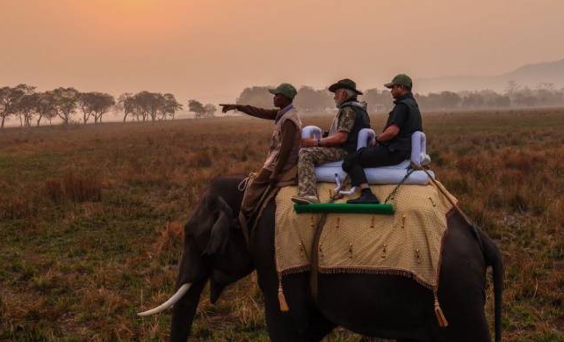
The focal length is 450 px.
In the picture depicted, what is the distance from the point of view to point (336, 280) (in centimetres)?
371

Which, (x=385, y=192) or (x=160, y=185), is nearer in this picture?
(x=385, y=192)

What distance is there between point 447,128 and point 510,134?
11512 mm

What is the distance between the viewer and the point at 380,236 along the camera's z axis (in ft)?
11.8

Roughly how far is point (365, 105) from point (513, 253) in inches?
211

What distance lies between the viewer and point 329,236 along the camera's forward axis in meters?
3.76

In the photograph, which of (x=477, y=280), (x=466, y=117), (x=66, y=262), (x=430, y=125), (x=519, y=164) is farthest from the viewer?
(x=466, y=117)

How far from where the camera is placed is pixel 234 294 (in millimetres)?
7012

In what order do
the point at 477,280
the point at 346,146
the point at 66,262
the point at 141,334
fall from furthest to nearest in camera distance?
the point at 66,262, the point at 141,334, the point at 346,146, the point at 477,280

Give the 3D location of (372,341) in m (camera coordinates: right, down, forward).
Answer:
(1.12, 2.09, 5.56)

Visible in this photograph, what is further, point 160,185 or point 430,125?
point 430,125

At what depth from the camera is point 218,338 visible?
5640 millimetres

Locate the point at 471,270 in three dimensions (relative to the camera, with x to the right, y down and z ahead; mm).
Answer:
(1446, 758, 3420)

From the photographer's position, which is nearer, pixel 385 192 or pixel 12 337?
pixel 385 192

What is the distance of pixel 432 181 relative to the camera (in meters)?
3.93

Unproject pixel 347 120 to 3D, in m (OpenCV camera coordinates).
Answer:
(0.61, -0.47, 4.18)

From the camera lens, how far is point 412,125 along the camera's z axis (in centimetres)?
403

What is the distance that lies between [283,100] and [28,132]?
70.5m

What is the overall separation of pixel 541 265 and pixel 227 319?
5122 millimetres

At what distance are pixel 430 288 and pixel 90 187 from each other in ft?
40.5

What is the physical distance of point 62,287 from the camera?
288 inches

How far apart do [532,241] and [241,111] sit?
21.9 feet

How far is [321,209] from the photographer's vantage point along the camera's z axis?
379cm
